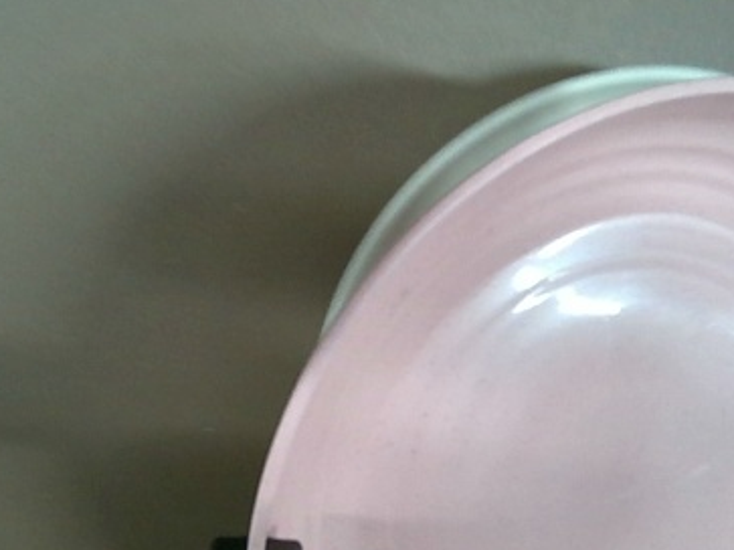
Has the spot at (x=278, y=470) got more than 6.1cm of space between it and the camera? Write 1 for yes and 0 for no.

1

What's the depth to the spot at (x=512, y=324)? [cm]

Close to 16.9cm.

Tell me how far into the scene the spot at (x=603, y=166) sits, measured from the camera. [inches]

Roughly 6.1in.

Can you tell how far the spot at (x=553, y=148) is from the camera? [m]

It's roughly 0.146m from the lens.

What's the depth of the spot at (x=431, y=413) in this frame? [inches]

Maybe 6.6in.

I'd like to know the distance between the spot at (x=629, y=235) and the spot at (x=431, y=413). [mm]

About 55mm apart.

